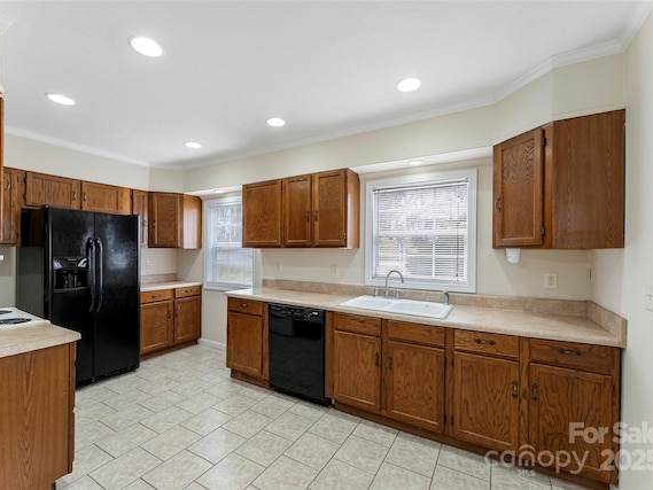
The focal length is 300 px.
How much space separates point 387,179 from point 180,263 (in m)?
3.55

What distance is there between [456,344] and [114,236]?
355 cm

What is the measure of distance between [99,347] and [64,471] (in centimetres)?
169

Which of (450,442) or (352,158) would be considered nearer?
(450,442)

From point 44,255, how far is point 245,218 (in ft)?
6.30

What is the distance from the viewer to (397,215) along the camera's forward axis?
3144 millimetres

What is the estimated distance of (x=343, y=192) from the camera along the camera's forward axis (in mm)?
3047

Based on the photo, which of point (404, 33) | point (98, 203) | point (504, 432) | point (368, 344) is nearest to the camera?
point (404, 33)

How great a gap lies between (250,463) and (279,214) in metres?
2.30

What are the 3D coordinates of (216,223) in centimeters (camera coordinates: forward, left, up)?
(462, 170, 34)

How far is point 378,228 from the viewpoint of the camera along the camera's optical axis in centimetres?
325

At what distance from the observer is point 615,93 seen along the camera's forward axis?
1.82 metres

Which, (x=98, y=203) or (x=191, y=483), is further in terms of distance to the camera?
(x=98, y=203)

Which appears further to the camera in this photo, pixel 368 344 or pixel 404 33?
pixel 368 344

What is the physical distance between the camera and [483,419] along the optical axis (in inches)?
81.8

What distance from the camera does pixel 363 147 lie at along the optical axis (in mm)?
3013

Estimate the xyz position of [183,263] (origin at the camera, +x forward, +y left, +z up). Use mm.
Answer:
(4794, 2304, -294)

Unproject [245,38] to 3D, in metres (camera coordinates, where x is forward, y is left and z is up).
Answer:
(1.73, 0.47, 1.19)

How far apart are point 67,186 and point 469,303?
4451 millimetres

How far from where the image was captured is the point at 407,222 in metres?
3.09

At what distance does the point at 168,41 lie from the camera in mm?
1748

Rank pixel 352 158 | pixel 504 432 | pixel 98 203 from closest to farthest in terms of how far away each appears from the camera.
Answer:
pixel 504 432, pixel 352 158, pixel 98 203

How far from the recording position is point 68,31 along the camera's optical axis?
166cm
